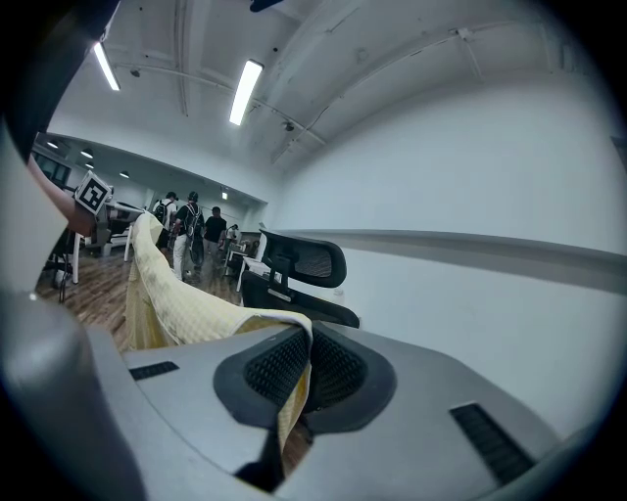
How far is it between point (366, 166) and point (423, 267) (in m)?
1.114

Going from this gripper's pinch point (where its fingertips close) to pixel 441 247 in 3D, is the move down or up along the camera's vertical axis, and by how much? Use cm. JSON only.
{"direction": "up", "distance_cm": 7.4}

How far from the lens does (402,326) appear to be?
2.881 ft

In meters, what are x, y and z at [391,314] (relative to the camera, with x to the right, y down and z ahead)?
(0.590, 0.480, 0.976)

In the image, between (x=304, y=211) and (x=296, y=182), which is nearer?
(x=304, y=211)

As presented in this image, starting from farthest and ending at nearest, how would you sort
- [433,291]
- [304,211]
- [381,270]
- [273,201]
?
[273,201] > [304,211] > [381,270] > [433,291]

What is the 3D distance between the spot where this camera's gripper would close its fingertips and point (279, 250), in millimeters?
402

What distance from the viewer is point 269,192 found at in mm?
3543

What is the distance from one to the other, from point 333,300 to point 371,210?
36.63 inches

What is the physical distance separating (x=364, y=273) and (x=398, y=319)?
478 millimetres

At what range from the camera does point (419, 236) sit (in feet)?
2.934

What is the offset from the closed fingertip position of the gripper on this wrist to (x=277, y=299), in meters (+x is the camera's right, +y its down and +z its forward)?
(-0.112, 0.120, 0.388)

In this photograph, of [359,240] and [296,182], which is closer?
[359,240]

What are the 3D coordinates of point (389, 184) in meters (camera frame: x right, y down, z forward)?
(0.649, -0.553, 1.102)

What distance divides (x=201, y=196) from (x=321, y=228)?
4918mm

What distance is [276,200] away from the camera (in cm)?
365.0

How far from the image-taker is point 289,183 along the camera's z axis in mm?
3182

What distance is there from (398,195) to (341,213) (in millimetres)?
624

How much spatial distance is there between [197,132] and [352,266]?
4.281 metres

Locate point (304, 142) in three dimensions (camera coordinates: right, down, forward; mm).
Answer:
(-144, -1998, 2386)

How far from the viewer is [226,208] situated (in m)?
4.803

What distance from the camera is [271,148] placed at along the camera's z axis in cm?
311.0

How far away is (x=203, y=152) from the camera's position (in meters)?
2.552

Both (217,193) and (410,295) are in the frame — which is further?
(217,193)

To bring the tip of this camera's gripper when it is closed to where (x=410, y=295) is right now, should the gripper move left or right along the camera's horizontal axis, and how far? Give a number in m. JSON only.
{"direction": "right", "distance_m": 0.690}

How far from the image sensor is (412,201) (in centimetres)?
91.2

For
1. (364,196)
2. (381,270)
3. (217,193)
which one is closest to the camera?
(381,270)
